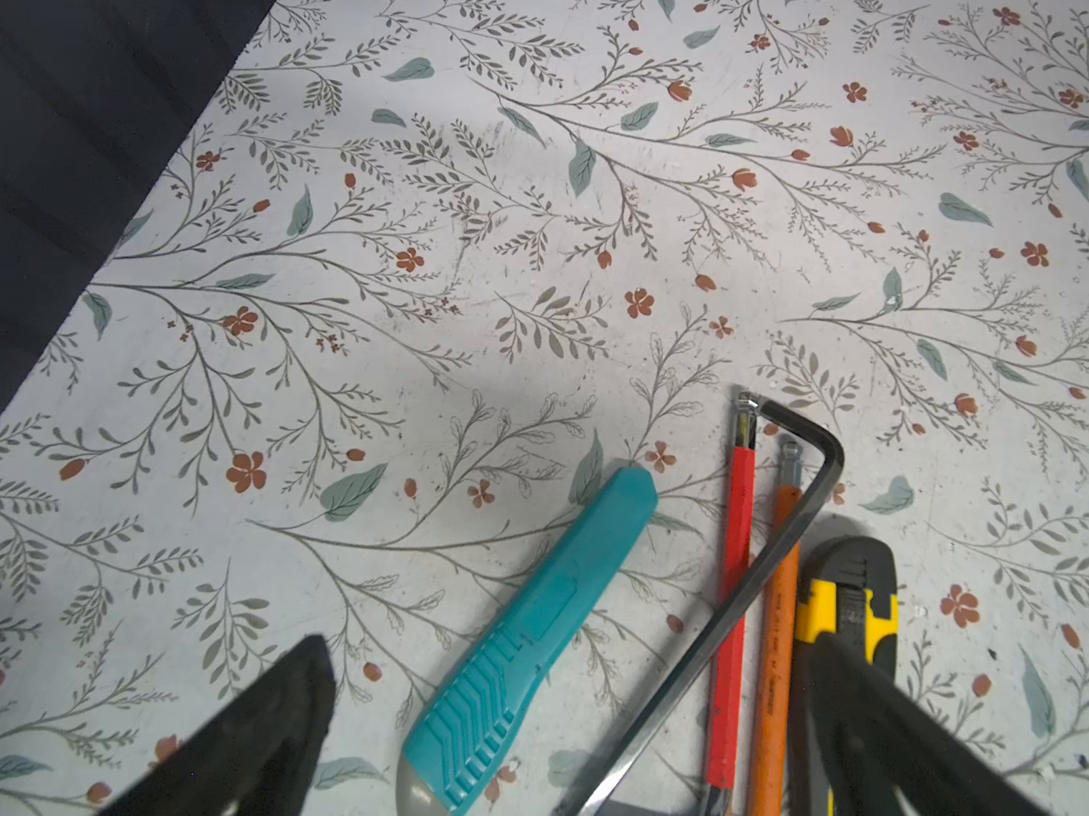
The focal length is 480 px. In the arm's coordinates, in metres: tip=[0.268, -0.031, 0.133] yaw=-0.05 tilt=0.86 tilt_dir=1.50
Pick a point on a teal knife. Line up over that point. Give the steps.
Teal knife: at (464, 731)
Going straight down, the gripper lands at: (558, 631)
Error right in the picture ≈ -0.035 m
Error up in the picture ≈ -0.032 m
Picture right, in the arm's axes = (cos(yaw), sin(yaw)) = (cos(-0.05), sin(-0.05)) = (0.999, -0.050)
Picture up, in the arm's axes = (-sin(yaw), cos(yaw)) = (0.050, 0.999)
Move = error right * picture right + error up * picture up = -0.035 * (0.999, -0.050) + (-0.032) * (0.050, 0.999) = (-0.037, -0.030) m
Target = tip + move = (0.268, -0.031) + (-0.037, -0.030) = (0.231, -0.061) m
Length of the move = sqrt((-0.037)^2 + (-0.030)^2) = 0.048 m
Lined up before moving (within 0.02 m)? 0.048 >= 0.02, so no
